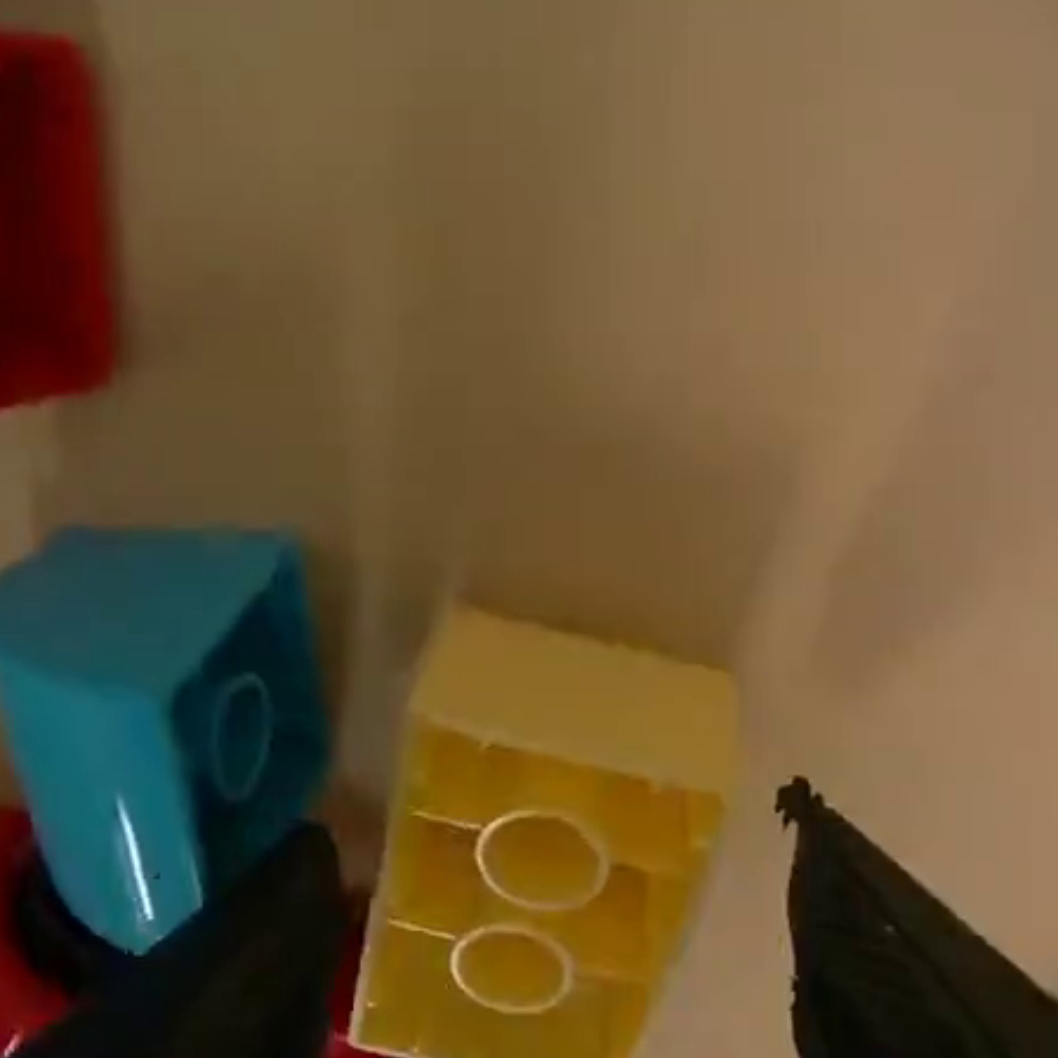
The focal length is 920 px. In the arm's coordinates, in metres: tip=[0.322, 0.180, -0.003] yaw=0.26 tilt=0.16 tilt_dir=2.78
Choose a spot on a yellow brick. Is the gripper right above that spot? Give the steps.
Yellow brick: pixel (538, 863)
Spot straight below the gripper: (566, 863)
Error right in the image ≈ -0.003 m
Error up in the image ≈ 0.001 m
Image right, in the arm's axes = (cos(yaw), sin(yaw)) = (cos(0.26), sin(0.26)) = (0.966, 0.257)
Image up, in the arm's axes = (-sin(yaw), cos(yaw)) = (-0.257, 0.966)
Move = error right × image right + error up × image up = -0.003 × (0.966, 0.257) + 0.001 × (-0.257, 0.966) = (-0.003, 0.000) m
Goal = tip + move = (0.322, 0.180) + (-0.003, 0.000) = (0.319, 0.180) m
Distance to move = √((-0.003)² + 0.000²) = 0.003 m
Lined up (within 0.02 m)? 0.003 < 0.02, so yes
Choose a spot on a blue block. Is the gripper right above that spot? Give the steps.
Blue block: pixel (142, 712)
Spot straight below the gripper: (566, 863)
Error right in the image ≈ -0.037 m
Error up in the image ≈ 0.022 m
Image right, in the arm's axes = (cos(yaw), sin(yaw)) = (cos(0.26), sin(0.26)) = (0.966, 0.257)
Image up, in the arm's axes = (-sin(yaw), cos(yaw)) = (-0.257, 0.966)
Move = error right × image right + error up × image up = -0.037 × (0.966, 0.257) + 0.022 × (-0.257, 0.966) = (-0.041, 0.012) m
Goal = tip + move = (0.322, 0.180) + (-0.041, 0.012) = (0.281, 0.192) m
Distance to move = √((-0.041)² + 0.012²) = 0.043 m
Lined up (within 0.02 m)? 0.043 ≥ 0.02, so no
